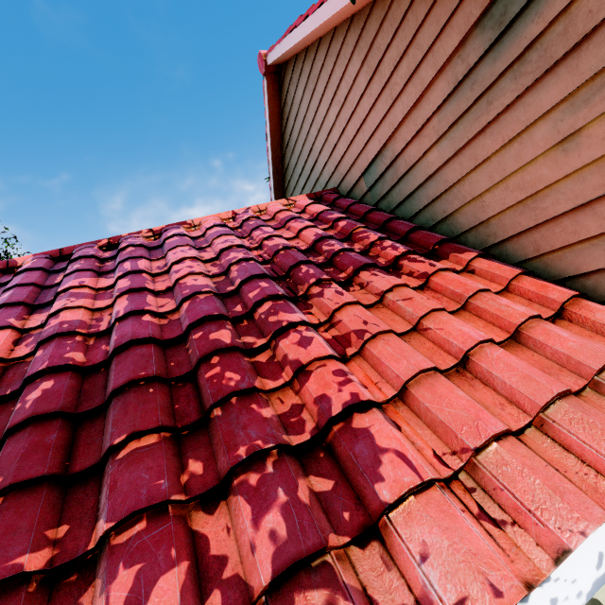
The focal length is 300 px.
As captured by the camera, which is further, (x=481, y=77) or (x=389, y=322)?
(x=481, y=77)

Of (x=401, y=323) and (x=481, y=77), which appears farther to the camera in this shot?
(x=481, y=77)

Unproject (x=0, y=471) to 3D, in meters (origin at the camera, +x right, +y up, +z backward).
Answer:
(-1.54, -0.86, -1.54)

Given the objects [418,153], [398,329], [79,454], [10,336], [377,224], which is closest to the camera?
[79,454]

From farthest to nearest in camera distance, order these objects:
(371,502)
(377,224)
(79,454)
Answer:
(377,224), (79,454), (371,502)

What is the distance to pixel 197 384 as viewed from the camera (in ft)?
6.60

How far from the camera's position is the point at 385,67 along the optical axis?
11.5 ft

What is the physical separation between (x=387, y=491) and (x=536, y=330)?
158cm

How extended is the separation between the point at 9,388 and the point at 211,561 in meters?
1.93

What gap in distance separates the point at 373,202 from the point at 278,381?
3.42 metres

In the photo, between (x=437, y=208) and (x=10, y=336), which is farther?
(x=437, y=208)

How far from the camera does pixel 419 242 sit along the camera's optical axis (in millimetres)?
3387

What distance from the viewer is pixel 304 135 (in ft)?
18.7

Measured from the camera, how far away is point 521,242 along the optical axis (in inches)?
109

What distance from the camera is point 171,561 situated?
1.20 meters

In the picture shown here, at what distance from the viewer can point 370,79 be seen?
12.5 ft

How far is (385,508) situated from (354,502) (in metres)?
0.15

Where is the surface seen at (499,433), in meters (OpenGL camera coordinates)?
(0.98, -0.65, -1.50)

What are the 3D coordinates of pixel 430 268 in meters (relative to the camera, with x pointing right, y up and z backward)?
(1.19, 0.31, -2.80)

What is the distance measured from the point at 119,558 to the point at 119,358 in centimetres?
129

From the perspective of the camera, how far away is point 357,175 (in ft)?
15.1

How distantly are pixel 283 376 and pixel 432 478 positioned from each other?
1.00m

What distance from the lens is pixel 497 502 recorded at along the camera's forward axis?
1.33 metres
